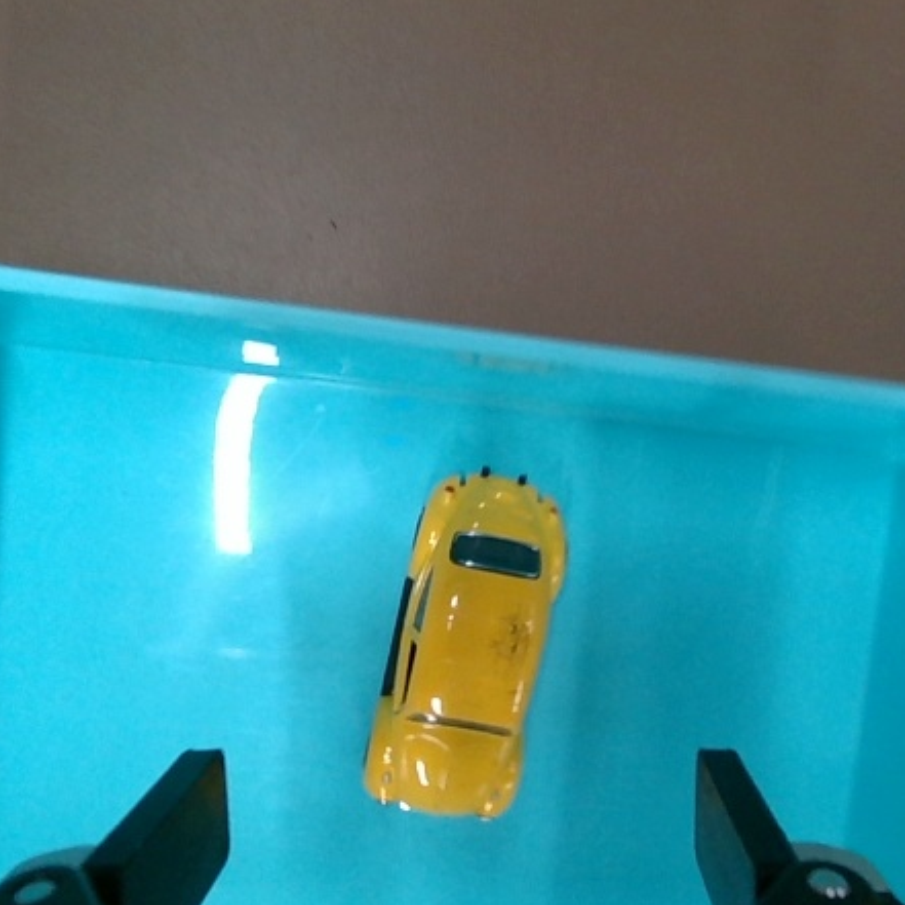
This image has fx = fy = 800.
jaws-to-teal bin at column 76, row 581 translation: Left 12.3 cm, up 1.9 cm, forward 7.9 cm.
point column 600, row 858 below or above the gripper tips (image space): Below.
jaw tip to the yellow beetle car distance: 5.0 cm.
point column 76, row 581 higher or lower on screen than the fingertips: Higher.
